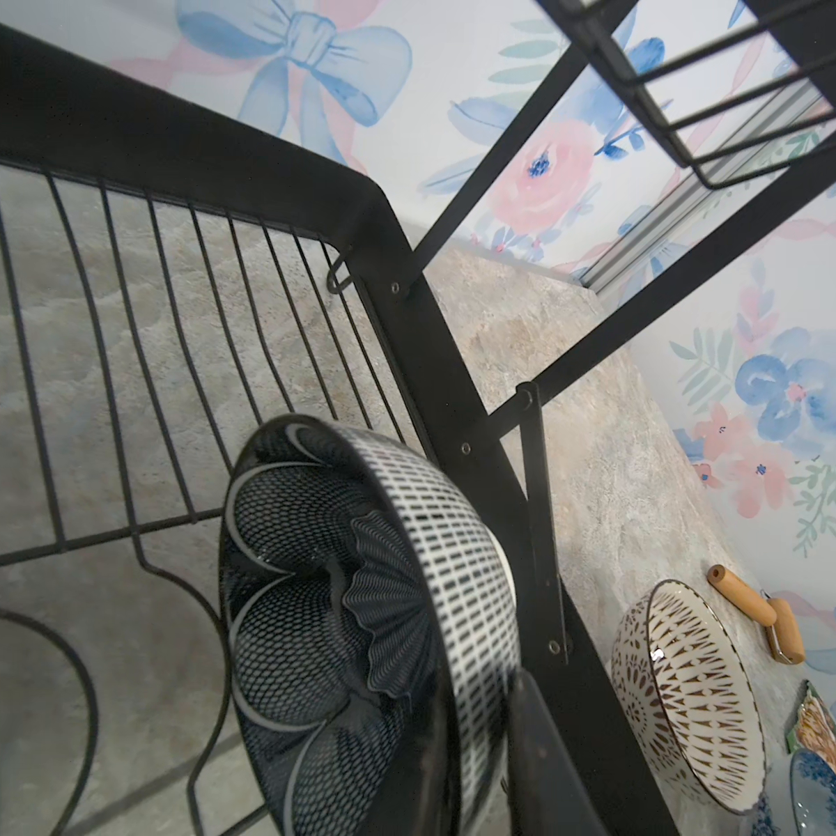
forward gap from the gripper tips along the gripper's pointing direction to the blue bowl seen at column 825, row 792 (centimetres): 12
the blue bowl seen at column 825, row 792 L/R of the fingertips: right
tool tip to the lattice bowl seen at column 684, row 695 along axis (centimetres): 14
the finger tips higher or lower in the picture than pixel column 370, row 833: higher
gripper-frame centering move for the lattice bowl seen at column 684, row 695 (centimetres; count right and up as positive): [+14, -20]
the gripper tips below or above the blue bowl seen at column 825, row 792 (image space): above
